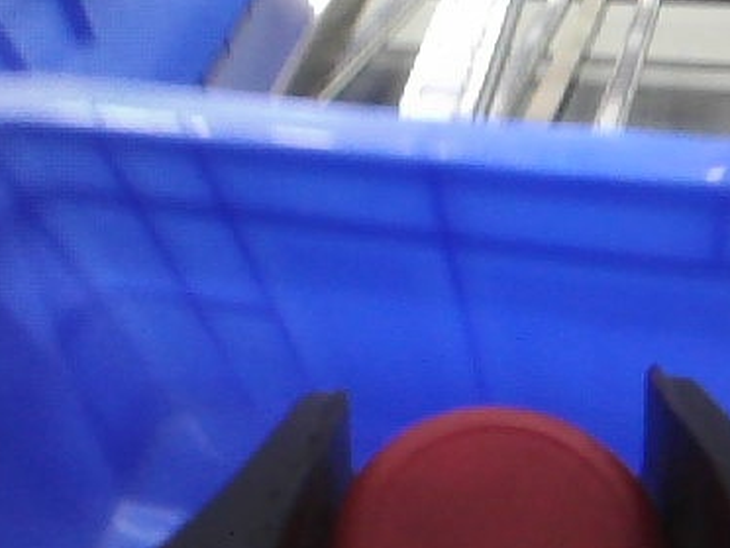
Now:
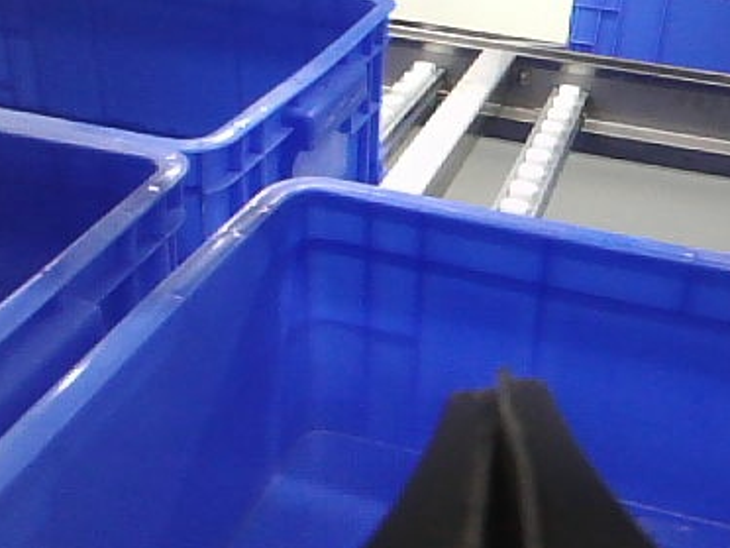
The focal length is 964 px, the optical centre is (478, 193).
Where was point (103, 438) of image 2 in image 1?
out of view
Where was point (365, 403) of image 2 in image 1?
[237, 385]
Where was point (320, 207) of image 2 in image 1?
[22, 142]
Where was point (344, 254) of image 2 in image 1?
[100, 204]
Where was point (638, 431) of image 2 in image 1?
hidden
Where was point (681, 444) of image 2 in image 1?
out of view
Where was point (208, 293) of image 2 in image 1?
out of view
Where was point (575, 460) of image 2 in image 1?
on the gripper
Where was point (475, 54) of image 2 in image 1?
out of view
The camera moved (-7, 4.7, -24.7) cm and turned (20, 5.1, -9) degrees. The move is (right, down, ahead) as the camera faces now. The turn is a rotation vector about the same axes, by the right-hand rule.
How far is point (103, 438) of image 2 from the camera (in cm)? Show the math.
In image 1: out of view, so can't triangulate
Depth ~ 35.5 cm
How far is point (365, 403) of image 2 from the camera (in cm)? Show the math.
In image 1: (237, 385)
Lens distortion: small
With the camera's turn undone = (237, 385) rotated by (-20, -5.1, 9) degrees = (40, 732)
Shift in y = 732 - 403 = 329 px
Pixels from centre = 732 - 193 = 539 px
Depth = (focal length * move down - pixels from centre * move ahead) / shift = (964 * 4.7 - 539 * (-24.7)) / 329 = (4530.8 - (-13313.3)) / 329 = 17844.1 / 329 = 54.2 cm
